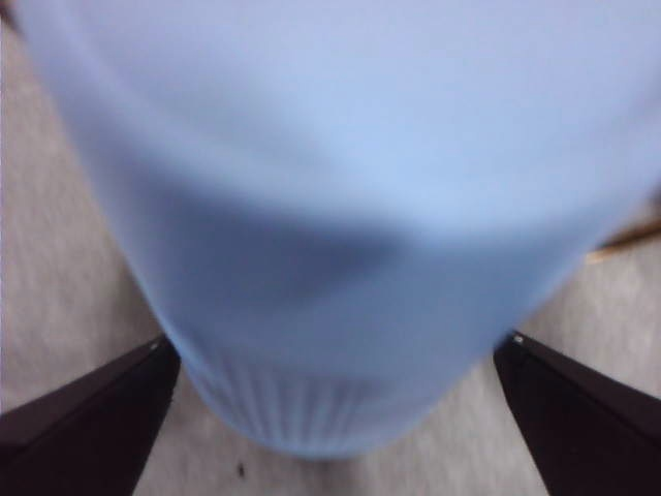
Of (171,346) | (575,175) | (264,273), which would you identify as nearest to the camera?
(171,346)

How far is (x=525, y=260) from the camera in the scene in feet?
0.571

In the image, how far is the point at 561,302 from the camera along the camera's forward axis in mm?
174

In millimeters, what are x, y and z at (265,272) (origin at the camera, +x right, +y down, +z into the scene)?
(-25, 8, 159)

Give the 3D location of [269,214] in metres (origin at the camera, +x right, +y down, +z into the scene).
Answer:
(-0.023, -0.011, 0.156)

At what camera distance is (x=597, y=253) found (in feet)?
0.583

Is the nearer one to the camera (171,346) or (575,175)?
(171,346)

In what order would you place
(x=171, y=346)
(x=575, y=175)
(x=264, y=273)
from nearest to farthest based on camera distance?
1. (x=171, y=346)
2. (x=264, y=273)
3. (x=575, y=175)

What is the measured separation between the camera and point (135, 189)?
0.574 feet

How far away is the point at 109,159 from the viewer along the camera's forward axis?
18.1 cm

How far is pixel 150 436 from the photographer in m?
0.113

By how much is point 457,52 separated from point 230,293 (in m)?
0.123

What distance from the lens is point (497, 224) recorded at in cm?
16.9

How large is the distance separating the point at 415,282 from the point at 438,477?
2.64 inches

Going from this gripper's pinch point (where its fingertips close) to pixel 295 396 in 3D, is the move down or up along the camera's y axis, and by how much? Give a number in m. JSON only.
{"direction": "down", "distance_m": 0.025}

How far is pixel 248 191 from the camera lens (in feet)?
0.517

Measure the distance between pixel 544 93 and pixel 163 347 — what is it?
16.5 cm

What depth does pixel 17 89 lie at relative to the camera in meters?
0.200

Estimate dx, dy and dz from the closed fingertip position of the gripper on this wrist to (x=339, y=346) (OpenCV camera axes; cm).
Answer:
(0.0, 0.7, 3.0)

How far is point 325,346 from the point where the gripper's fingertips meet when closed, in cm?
3.1

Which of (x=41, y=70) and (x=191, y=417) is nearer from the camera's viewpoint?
(x=191, y=417)

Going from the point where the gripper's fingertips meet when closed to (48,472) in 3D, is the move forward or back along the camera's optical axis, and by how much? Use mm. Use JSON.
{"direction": "back", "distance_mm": 53}

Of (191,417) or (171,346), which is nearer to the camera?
(171,346)

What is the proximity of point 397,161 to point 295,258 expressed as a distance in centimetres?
4.9

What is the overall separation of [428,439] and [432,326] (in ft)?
0.128

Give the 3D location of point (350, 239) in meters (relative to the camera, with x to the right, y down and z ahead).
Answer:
(0.004, -0.003, 0.156)
